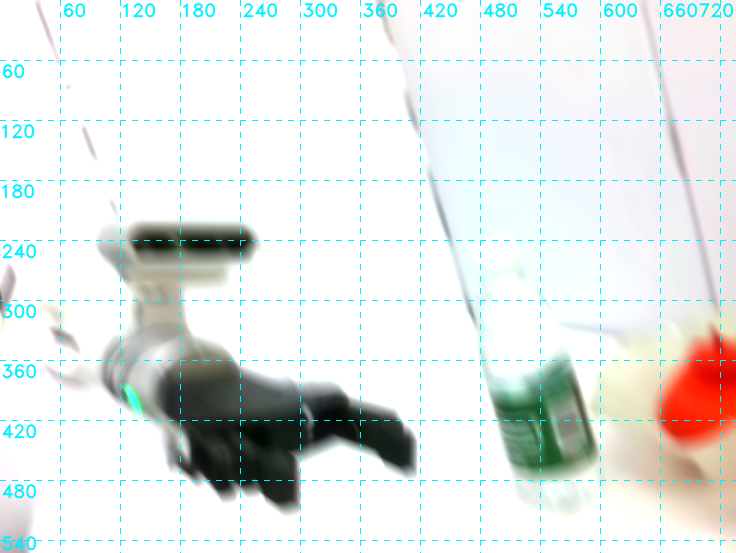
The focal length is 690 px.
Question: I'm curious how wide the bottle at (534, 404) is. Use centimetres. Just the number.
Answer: 5.7

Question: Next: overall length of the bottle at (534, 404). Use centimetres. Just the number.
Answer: 17.8

